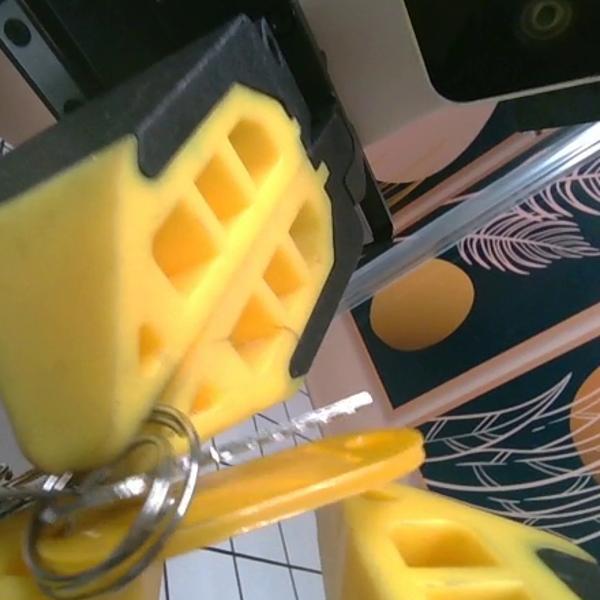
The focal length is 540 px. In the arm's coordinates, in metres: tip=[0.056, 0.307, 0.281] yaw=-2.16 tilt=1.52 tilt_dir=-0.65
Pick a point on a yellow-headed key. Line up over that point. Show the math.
Yellow-headed key: pixel (297, 477)
Spot straight below the gripper: (240, 496)
Gap right in the image ≈ -0.012 m (measured in the arm's xy plane; from this camera angle, the point appears right of the landing spot)
Gap up in the image ≈ -0.015 m (measured in the arm's xy plane; from this camera angle, the point appears above the landing spot)
Image right, in the arm's axes = (cos(yaw), sin(yaw)) = (cos(-2.16), sin(-2.16)) = (-0.556, -0.831)
Image up, in the arm's axes = (-sin(yaw), cos(yaw)) = (0.831, -0.556)
Move = gap right * image right + gap up * image up = -0.012 * (-0.556, -0.831) + (-0.015) * (0.831, -0.556) = (-0.006, 0.018) m
Goal = tip + move = (0.056, 0.307) + (-0.006, 0.018) = (0.050, 0.325) m
Length of the move = sqrt((-0.006)^2 + 0.018^2) = 0.019 m
Lined up to begin with (within 0.02 m)? 0.019 < 0.02, so yes
